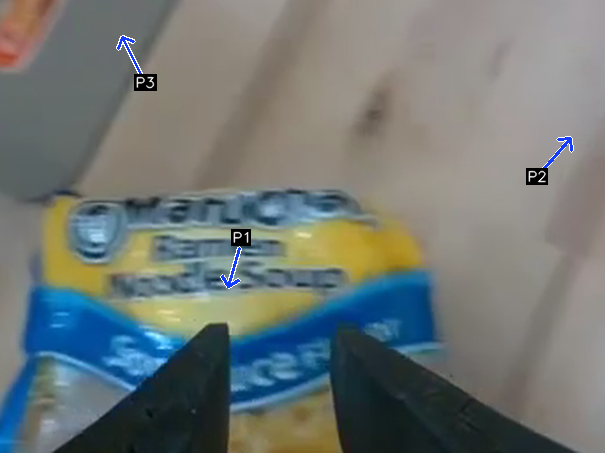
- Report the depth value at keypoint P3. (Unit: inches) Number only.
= 8.1
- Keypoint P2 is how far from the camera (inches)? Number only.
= 6.9
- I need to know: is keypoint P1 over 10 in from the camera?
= no
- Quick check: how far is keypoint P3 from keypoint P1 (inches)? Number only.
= 4.4
